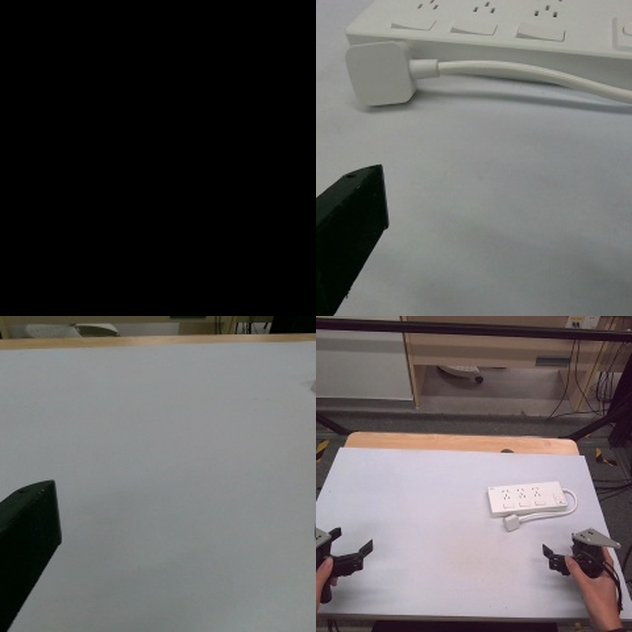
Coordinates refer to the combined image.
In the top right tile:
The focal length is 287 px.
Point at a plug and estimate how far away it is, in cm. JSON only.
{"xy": [378, 73], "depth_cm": 16.8}
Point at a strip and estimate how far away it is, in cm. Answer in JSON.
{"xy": [521, 31], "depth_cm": 18.0}
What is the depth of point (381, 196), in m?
0.087
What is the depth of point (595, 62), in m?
0.168
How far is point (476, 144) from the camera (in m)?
0.160
